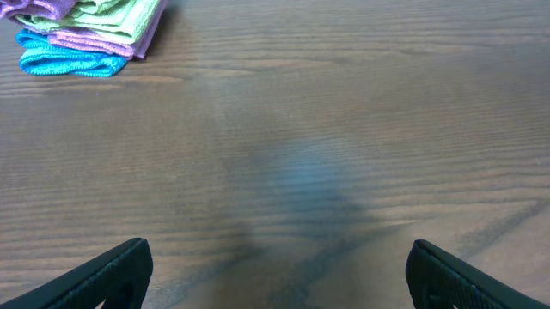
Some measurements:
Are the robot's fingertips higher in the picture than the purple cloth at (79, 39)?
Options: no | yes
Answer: no
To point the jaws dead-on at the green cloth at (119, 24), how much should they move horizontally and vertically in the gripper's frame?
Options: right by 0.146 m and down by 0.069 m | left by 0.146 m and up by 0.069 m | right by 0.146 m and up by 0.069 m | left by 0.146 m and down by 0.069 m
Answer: left by 0.146 m and up by 0.069 m
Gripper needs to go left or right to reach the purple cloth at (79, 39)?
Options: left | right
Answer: left
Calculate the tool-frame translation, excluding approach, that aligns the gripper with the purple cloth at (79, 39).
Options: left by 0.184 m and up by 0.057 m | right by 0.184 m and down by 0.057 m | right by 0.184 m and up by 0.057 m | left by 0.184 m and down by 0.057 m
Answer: left by 0.184 m and up by 0.057 m
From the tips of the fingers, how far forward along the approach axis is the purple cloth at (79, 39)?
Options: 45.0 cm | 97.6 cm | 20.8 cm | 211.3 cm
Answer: 20.8 cm
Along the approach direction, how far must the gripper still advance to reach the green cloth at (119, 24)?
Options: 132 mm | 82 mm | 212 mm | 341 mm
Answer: 212 mm
